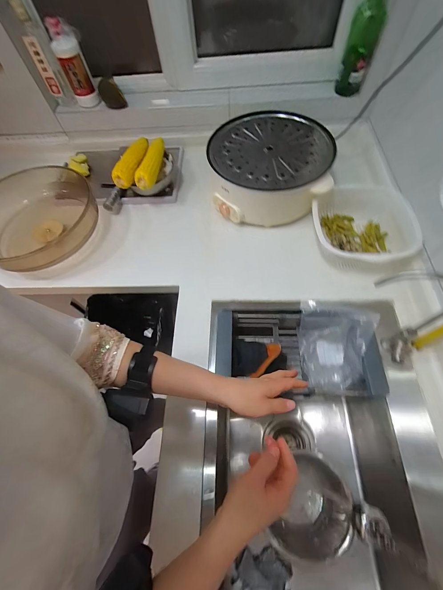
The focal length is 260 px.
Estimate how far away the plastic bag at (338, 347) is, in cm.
61.6
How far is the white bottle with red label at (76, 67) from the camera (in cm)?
72.3
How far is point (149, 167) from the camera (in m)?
0.708
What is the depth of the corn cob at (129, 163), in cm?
73.5
